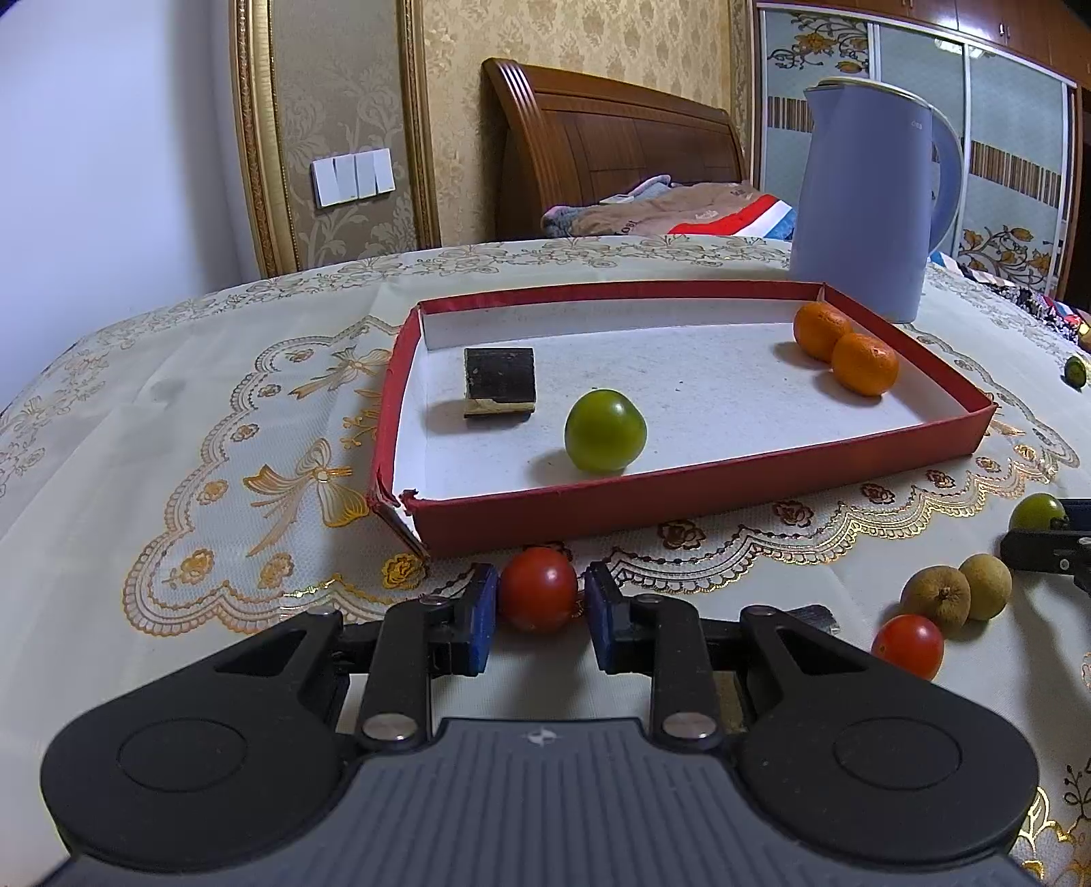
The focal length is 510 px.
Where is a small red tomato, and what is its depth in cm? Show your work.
Position in the image: (539, 577)
Edge pixels: (534, 631), (541, 547)
Size in pixels = sqrt((541 - 534)**2 + (631 - 547)**2) = 84 px
Physical size ~ 2.6 cm
Distance = focal length * physical size / size in pixels = 510 * 2.6 / 84 = 15.8 cm
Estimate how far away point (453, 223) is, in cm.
109.4
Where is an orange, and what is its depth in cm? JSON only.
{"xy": [865, 364], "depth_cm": 26.0}
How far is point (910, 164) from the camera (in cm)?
32.1
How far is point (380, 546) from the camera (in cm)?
19.2
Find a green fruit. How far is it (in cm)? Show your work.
Position in the image: (604, 429)
Edge pixels: (564, 431), (646, 431)
Size in pixels = 646 - 564 = 82 px
Physical size ~ 3.5 cm
Distance = focal length * physical size / size in pixels = 510 * 3.5 / 82 = 21.8 cm
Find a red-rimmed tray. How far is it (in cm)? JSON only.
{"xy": [763, 426], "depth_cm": 25.0}
